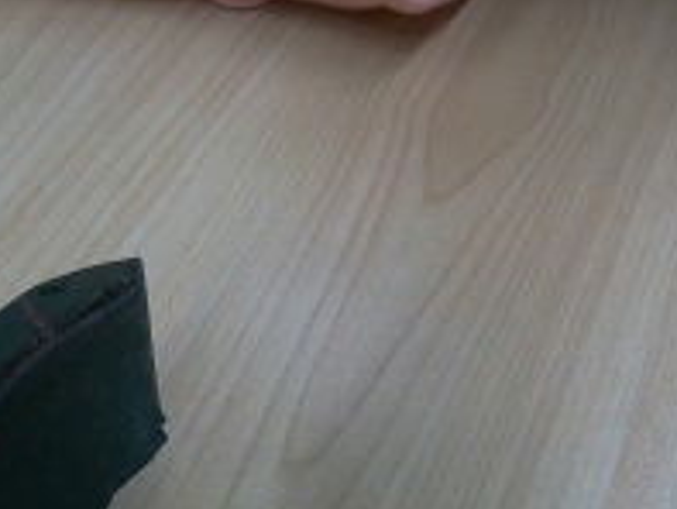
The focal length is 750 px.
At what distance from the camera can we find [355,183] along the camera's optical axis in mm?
150

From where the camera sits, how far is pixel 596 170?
14.2cm

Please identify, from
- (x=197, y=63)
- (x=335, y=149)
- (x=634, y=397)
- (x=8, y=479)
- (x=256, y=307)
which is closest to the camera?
(x=8, y=479)

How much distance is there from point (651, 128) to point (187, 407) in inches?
4.12

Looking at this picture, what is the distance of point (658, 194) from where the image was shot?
0.448ft

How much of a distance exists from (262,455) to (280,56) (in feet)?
0.321

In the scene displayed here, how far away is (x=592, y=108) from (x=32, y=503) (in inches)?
5.00

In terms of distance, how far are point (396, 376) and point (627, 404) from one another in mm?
37

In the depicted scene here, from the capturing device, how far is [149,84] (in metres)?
0.179

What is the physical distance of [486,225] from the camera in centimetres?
13.9

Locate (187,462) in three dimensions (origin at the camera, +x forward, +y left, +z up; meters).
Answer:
(0.121, 0.023, -0.033)

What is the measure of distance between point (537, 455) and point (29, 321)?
74mm

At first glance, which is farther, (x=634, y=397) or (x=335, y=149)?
(x=335, y=149)

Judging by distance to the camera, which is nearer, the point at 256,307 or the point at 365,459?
the point at 365,459

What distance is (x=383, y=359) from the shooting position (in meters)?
0.126

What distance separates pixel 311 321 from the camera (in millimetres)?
133

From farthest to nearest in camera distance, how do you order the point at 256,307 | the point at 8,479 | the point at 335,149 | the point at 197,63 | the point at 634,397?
the point at 197,63 > the point at 335,149 > the point at 256,307 > the point at 634,397 > the point at 8,479

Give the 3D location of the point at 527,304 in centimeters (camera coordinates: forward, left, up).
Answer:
(12.7, -3.3, -0.9)

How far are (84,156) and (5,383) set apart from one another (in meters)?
0.107

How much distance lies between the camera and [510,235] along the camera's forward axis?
13.6 centimetres

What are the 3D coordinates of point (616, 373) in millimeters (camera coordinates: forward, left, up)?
(117, -46, -19)

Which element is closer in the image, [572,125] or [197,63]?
[572,125]

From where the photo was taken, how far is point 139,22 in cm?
19.4
